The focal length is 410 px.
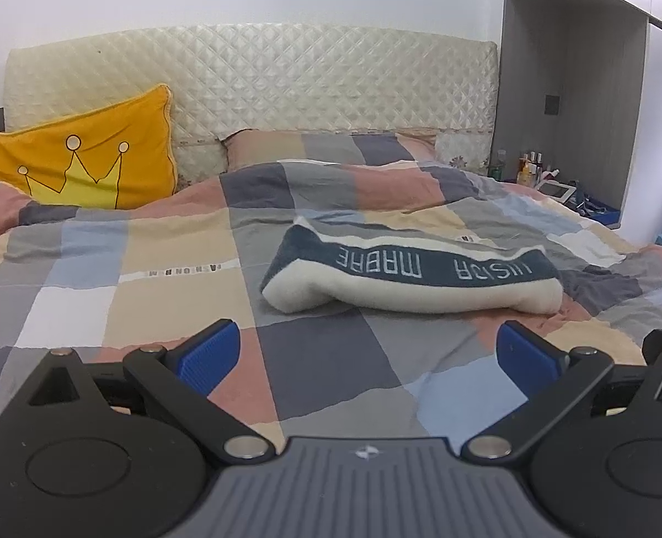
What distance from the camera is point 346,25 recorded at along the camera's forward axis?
1211 millimetres

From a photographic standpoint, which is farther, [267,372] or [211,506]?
[267,372]

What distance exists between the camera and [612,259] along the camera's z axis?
0.80 meters

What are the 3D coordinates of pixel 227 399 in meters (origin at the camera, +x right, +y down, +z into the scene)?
(-0.121, 0.153, 0.457)

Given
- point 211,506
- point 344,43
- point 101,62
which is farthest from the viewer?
point 344,43

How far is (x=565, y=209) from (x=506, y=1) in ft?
2.99

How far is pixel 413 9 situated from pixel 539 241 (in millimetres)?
996

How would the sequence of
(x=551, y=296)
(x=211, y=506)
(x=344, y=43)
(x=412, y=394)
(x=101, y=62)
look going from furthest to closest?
1. (x=344, y=43)
2. (x=101, y=62)
3. (x=551, y=296)
4. (x=412, y=394)
5. (x=211, y=506)

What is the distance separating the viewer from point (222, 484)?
56 millimetres

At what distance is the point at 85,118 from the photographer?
3.255ft

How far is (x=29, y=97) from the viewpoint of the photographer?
3.219ft

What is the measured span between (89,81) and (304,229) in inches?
36.10

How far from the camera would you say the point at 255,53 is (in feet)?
3.82

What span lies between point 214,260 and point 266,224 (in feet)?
0.63

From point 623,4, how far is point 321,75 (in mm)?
1145

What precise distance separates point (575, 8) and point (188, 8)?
1.49 metres

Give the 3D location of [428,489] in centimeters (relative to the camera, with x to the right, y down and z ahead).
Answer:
(1.4, 3.3, 5.4)

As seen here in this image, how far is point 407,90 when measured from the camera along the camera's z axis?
1331 millimetres

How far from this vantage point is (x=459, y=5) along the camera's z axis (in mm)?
1320

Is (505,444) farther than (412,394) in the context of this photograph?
No

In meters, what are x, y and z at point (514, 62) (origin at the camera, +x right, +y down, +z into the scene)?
(0.739, -0.833, 1.415)

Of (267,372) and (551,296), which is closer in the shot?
(267,372)

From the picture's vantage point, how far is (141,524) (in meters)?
0.04
